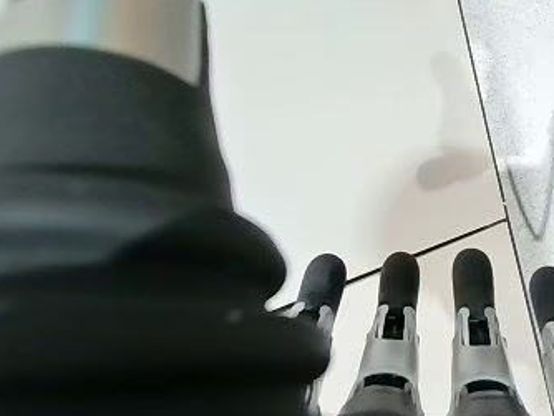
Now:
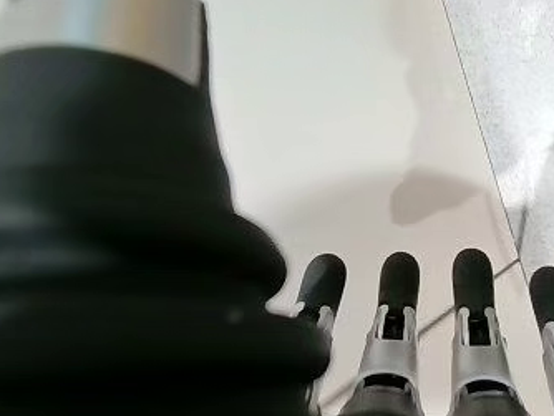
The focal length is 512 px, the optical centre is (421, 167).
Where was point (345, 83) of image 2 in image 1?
[339, 21]
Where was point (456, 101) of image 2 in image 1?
[455, 60]
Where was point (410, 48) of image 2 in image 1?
[410, 0]
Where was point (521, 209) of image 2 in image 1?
[513, 174]
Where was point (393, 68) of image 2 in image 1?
[391, 16]
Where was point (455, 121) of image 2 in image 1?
[451, 79]
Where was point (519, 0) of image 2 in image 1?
out of view
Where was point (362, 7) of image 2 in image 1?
out of view
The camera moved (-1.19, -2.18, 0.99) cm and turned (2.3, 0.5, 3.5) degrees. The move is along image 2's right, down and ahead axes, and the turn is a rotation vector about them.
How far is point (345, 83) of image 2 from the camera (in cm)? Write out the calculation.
Same point in image 1: (339, 21)
Lens distortion: small
With the camera's turn undone = (339, 21) rotated by (-2.3, -0.5, -3.5) degrees = (327, 48)
Parallax in y = 48 − 83 = -35 px
Pixels from centre = 48 − 167 = -119 px
Depth = (focal length × move down − pixels from centre × move ahead) ÷ parallax = (512 × (-2.18) − (-119) × 0.99) ÷ (-35) = (-1116.16 − (-117.81)) ÷ (-35) = -998.35 ÷ (-35) = 28.5 cm
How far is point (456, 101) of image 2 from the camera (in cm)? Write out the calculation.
Same point in image 1: (455, 60)
Lens distortion: small
With the camera's turn undone = (455, 60) rotated by (-2.3, -0.5, -3.5) degrees = (444, 80)
Parallax in y = 80 − 101 = -21 px
Pixels from centre = 80 − 167 = -87 px
Depth = (focal length × move down − pixels from centre × move ahead) ÷ parallax = (512 × (-2.18) − (-87) × 0.99) ÷ (-21) = (-1116.16 − (-86.13)) ÷ (-21) = -1030.03 ÷ (-21) = 49.0 cm
